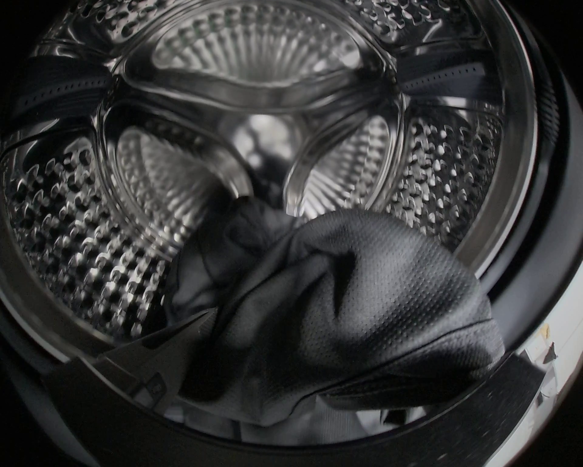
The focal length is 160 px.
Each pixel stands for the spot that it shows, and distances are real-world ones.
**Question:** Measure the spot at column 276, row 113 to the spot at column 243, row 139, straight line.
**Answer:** 5.0 centimetres

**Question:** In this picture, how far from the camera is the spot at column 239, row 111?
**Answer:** 14.8 centimetres

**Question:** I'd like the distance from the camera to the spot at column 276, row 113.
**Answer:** 15.6 centimetres

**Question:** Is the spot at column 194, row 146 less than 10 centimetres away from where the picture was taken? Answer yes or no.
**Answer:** no

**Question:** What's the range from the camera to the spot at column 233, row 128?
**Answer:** 15.8 centimetres

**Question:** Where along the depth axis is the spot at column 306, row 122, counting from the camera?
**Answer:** 16.9 centimetres

